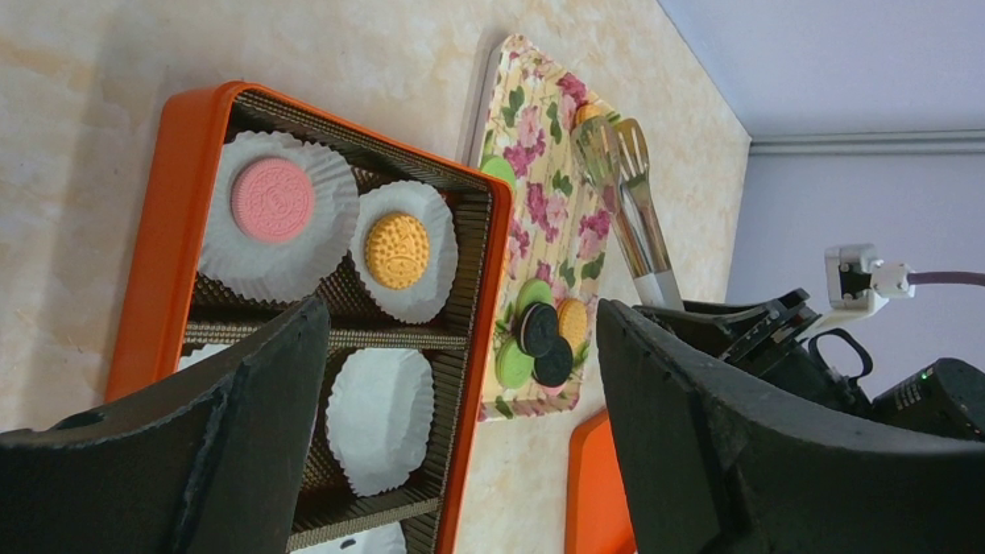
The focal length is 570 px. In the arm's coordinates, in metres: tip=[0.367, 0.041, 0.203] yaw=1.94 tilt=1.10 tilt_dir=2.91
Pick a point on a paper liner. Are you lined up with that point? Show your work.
Paper liner: at (270, 271)
Where the gripper would land if lowered straight down: (192, 268)
Error right in the image ~ 0.046 m
Error up in the image ~ -0.006 m
Image right, in the arm's axes = (cos(yaw), sin(yaw)) = (cos(1.94), sin(1.94)) = (-0.361, 0.933)
Image up, in the arm's axes = (-sin(yaw), cos(yaw)) = (-0.933, -0.361)
Move = error right * image right + error up * image up = 0.046 * (-0.361, 0.933) + (-0.006) * (-0.933, -0.361) = (-0.011, 0.045) m
Target = tip + move = (0.367, 0.041) + (-0.011, 0.045) = (0.356, 0.086) m
Length of the move = sqrt((-0.011)**2 + 0.045**2) = 0.046 m
Lined up (within 0.02 m)? 0.046 >= 0.02, so no
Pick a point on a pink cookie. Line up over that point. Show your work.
Pink cookie: at (274, 191)
Where the gripper would land if lowered straight down: (192, 268)
Error right in the image ~ 0.045 m
Error up in the image ~ 0.036 m
Image right, in the arm's axes = (cos(yaw), sin(yaw)) = (cos(1.94), sin(1.94)) = (-0.361, 0.933)
Image up, in the arm's axes = (-sin(yaw), cos(yaw)) = (-0.933, -0.361)
Move = error right * image right + error up * image up = 0.045 * (-0.361, 0.933) + 0.036 * (-0.933, -0.361) = (-0.050, 0.029) m
Target = tip + move = (0.367, 0.041) + (-0.050, 0.029) = (0.317, 0.070) m
Length of the move = sqrt((-0.050)**2 + 0.029**2) = 0.058 m
Lined up to begin with (within 0.02 m)? 0.058 >= 0.02, so no
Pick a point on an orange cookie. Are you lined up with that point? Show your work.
Orange cookie: at (398, 247)
Where the gripper would land if lowered straight down: (192, 268)
Error right in the image ~ 0.130 m
Error up in the image ~ 0.003 m
Image right, in the arm's axes = (cos(yaw), sin(yaw)) = (cos(1.94), sin(1.94)) = (-0.361, 0.933)
Image up, in the arm's axes = (-sin(yaw), cos(yaw)) = (-0.933, -0.361)
Move = error right * image right + error up * image up = 0.130 * (-0.361, 0.933) + 0.003 * (-0.933, -0.361) = (-0.050, 0.120) m
Target = tip + move = (0.367, 0.041) + (-0.050, 0.120) = (0.317, 0.161) m
Length of the move = sqrt((-0.050)**2 + 0.120**2) = 0.130 m
Lined up (within 0.02 m)? 0.130 >= 0.02, so no
